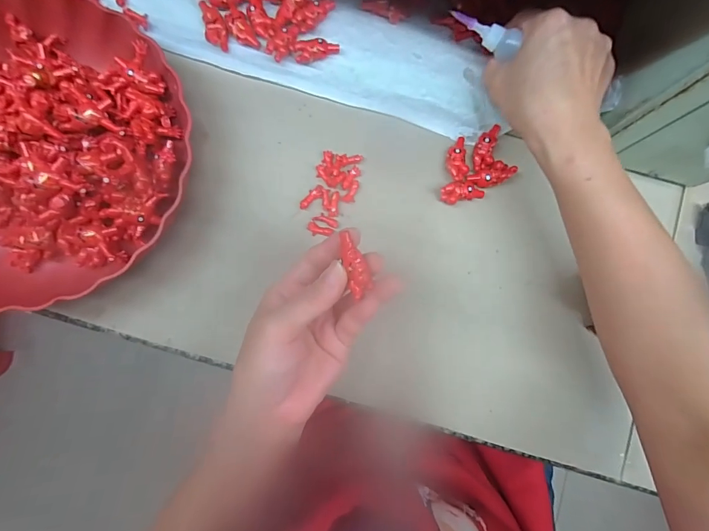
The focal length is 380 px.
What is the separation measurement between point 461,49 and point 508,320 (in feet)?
0.799

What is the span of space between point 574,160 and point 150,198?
311mm

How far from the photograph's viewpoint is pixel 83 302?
1.031 ft

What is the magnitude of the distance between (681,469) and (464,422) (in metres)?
0.142

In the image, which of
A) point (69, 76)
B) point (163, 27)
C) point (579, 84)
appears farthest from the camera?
point (163, 27)

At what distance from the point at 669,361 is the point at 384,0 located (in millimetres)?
350

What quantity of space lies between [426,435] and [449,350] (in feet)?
0.242

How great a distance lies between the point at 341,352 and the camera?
256 mm

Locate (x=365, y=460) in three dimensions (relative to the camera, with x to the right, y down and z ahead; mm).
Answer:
(9, 156, 302)

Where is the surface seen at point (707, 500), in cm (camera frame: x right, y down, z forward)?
(20.1, 13.4, 21.4)

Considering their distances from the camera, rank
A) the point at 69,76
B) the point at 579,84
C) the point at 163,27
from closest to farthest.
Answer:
1. the point at 579,84
2. the point at 69,76
3. the point at 163,27

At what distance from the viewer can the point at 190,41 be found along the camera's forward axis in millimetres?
332

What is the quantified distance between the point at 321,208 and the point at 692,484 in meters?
0.312

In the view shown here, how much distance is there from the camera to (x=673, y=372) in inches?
9.29

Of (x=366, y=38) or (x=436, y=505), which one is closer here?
(x=436, y=505)

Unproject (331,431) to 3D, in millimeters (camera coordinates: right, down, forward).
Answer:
(-18, 134, 303)

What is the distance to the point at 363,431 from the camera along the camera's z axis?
1.019ft

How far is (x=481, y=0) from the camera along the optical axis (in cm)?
32.5

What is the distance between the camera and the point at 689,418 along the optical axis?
0.754 ft

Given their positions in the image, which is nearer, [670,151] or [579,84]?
[579,84]

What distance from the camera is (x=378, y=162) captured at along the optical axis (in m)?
0.341

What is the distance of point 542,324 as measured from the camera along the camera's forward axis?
1.100 feet
